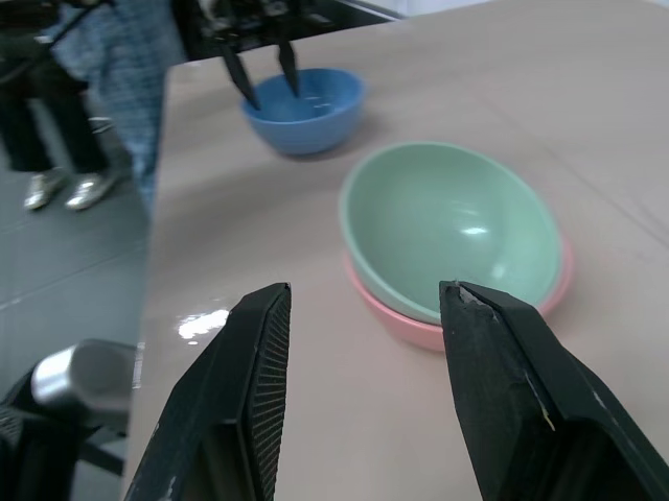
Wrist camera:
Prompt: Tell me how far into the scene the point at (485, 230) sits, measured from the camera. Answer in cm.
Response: approximately 27.3 cm

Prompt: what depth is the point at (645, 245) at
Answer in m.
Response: approximately 0.303 m

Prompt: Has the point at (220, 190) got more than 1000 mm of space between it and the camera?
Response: no

